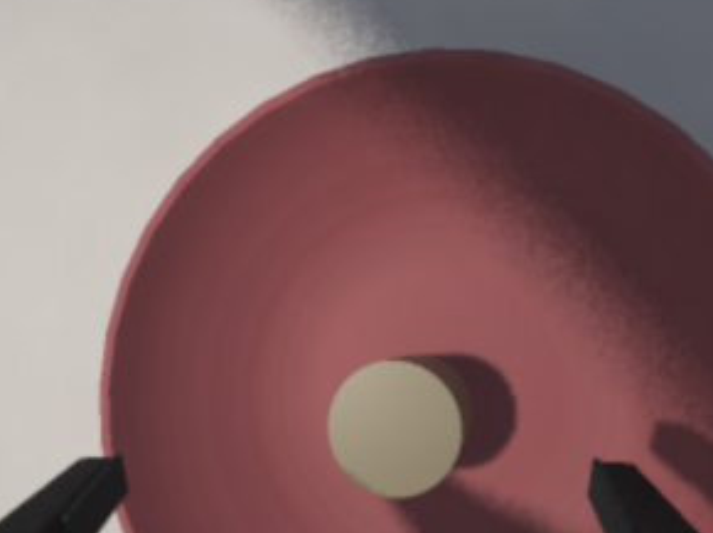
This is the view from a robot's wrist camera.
From the camera, how far is the bowl at (559, 362)?
(a) 4.9 cm (b) 9.1 cm (c) 16.8 cm
c
What is the depth value of the cylinder at (399, 423)?
(a) 44.3 cm (b) 25.3 cm (c) 14.5 cm (d) 77.5 cm
c
Taking depth into account, what's the distance between the cylinder at (399, 423) and the bowl at (559, 362)?
(a) 8.9 cm (b) 14.1 cm (c) 5.7 cm
c
point (674, 214) vs point (451, 6), which is further away
(a) point (451, 6) (b) point (674, 214)
a
Estimate how far point (625, 227) lies from point (303, 401) in the physical scene.
(a) 5.4 cm (b) 2.6 cm (c) 1.2 cm (d) 11.2 cm
d
